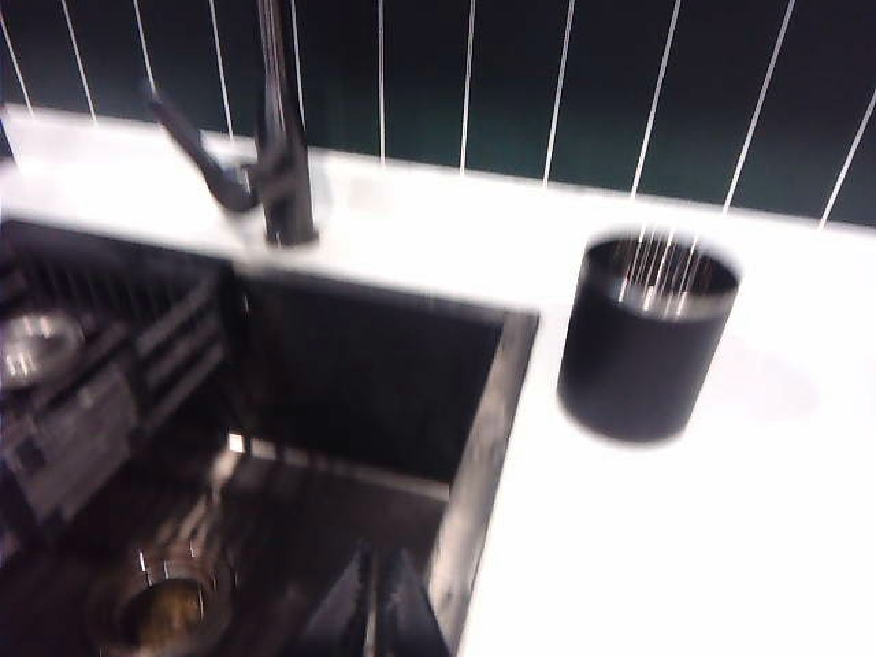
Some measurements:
I'm curious how long the black mug is. Give it in inches.
The true length of the black mug, not its pixel size, is 4.9 in.
Quick check: the black mug wider than 2 in?
yes
Order the faucet located at 275,181 and the black mug by distance to the camera: which is closest?
Comparing the faucet located at 275,181 with the black mug, the nearer to the camera is the black mug.
If you stretched a string from the black mug located at 634,331 straight to the handle located at 238,197, how long would it be, in inches?
The handle located at 238,197 lies at a distance from the black mug located at 634,331 of about 12.1 in.
For this image, determine the depth of the handle located at 238,197. Give it in inches.
The handle located at 238,197 lies at roughly 18.5 in from the camera.
